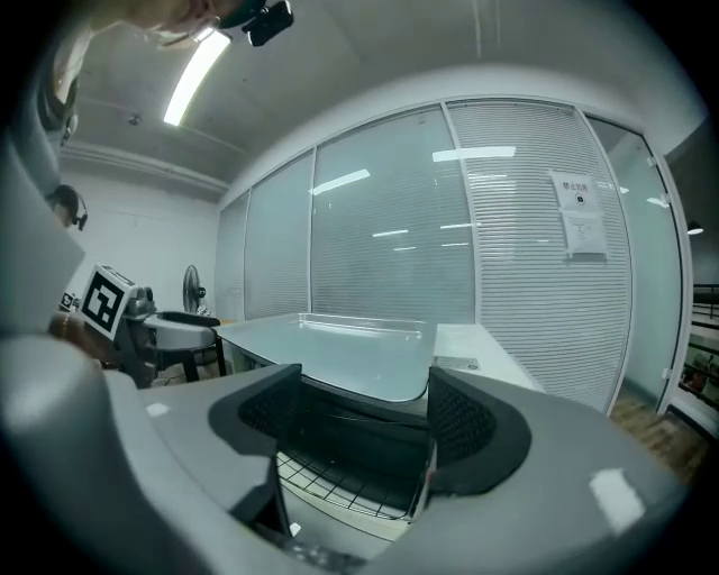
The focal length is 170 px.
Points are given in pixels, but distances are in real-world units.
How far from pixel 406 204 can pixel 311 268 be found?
78.5 cm

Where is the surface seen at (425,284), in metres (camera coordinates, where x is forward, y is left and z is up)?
(0.863, -0.333, 0.001)

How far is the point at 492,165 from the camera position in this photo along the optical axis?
2.202 ft

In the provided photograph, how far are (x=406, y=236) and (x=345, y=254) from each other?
1.330 ft

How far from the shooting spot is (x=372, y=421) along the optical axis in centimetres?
32.1

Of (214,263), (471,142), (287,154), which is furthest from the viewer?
(214,263)

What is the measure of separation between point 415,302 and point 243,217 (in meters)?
2.211

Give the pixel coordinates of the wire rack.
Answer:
(329,477)

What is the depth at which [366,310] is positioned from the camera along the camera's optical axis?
1.020m

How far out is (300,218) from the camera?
129.8cm

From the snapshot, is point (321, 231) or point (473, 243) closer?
point (473, 243)

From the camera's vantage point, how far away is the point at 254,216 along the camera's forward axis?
166.2 cm

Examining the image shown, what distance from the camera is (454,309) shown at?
31.22 inches

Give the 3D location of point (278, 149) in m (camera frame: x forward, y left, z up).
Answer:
(1.521, 0.966, 1.553)

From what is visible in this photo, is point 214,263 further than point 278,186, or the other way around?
point 214,263

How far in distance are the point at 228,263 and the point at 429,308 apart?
2.484m

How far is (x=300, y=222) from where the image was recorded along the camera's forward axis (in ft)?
4.258

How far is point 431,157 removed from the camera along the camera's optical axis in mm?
831
